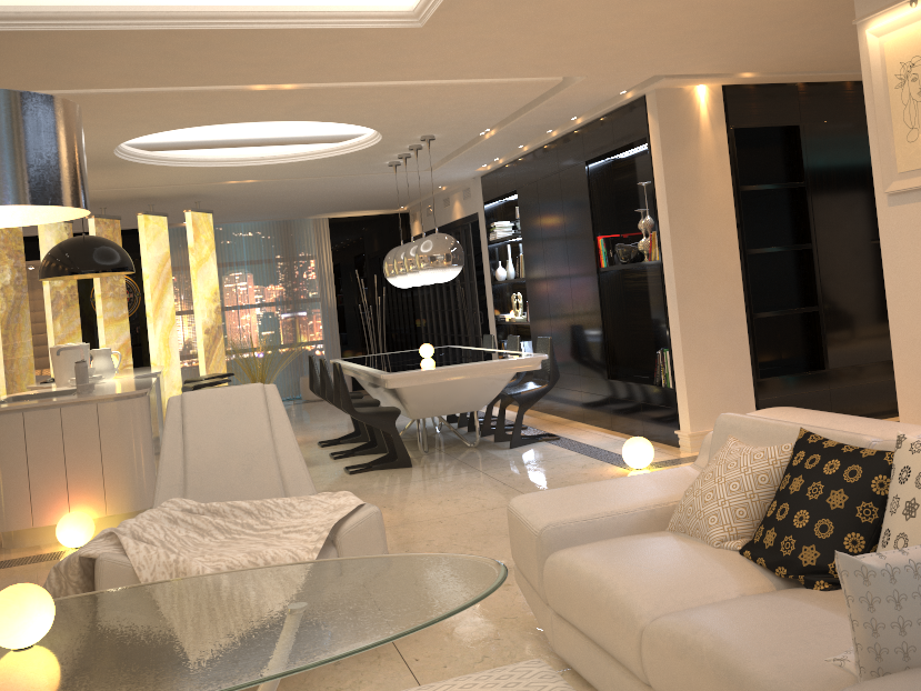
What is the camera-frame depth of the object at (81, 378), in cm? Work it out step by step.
Opposite edges: (80, 360), (83, 392)
Real size across the line of sight ≈ 21.6 cm
Size in the image = sqrt((83 - 80)^2 + (392 - 360)^2) = 32 px
Focal length ≈ 990 px
Depth = focal length * real size / size in the image = 990 * 21.6 / 32 = 668.2 cm
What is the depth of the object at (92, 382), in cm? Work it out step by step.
Opposite edges: (66, 382), (110, 379)
Real size across the line of sight ≈ 33.5 cm
Size in the image = sqrt((110 - 66)^2 + (382 - 379)^2) = 44 px
Depth = focal length * real size / size in the image = 990 * 33.5 / 44 = 753.8 cm
